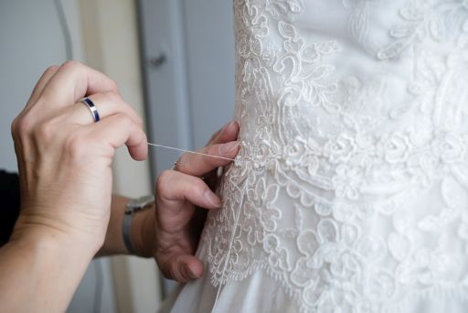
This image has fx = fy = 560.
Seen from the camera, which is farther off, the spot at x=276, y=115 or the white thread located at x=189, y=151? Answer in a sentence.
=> Ranking the spot at x=276, y=115 and the white thread located at x=189, y=151 by depth, the farther comes out as the white thread located at x=189, y=151.
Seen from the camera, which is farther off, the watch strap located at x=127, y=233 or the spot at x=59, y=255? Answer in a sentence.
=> Ranking the watch strap located at x=127, y=233 and the spot at x=59, y=255 by depth, the farther comes out as the watch strap located at x=127, y=233.
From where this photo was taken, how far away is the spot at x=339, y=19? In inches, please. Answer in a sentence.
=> In camera coordinates, the spot at x=339, y=19 has a depth of 12 inches.
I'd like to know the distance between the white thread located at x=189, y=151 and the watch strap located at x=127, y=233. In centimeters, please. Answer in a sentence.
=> The watch strap located at x=127, y=233 lies at a distance from the white thread located at x=189, y=151 of about 12 centimeters.
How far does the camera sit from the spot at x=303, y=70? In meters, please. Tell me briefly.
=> The spot at x=303, y=70 is at a depth of 0.33 meters.
